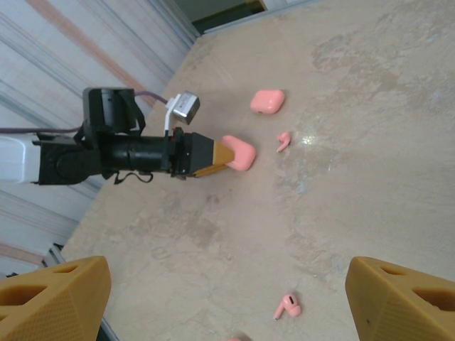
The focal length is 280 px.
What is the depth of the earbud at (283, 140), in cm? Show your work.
Actual size ≈ 2.6 cm
Edges: (283, 149), (284, 132)
Size in the image = √((284 - 283)² + (149 - 132)²) = 17 px
Depth = focal length × actual size / size in the image = 280 × 2.6 / 17 = 42.8 cm
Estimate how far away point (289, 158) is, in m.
0.400
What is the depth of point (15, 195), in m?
0.656
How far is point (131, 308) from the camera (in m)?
0.437
